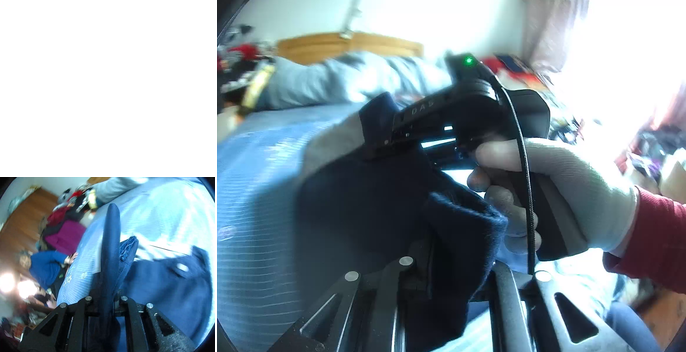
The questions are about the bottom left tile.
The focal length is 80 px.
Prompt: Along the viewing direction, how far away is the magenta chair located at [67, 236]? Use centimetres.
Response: 104.2 cm

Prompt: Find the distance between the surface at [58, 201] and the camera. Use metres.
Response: 1.260 m

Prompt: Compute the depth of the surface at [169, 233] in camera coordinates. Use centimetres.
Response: 17.5 cm

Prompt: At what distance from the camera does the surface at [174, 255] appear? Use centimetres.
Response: 14.0 cm

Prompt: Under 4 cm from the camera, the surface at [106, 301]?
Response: no

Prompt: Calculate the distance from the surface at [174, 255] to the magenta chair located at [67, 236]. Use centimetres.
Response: 120.0 cm

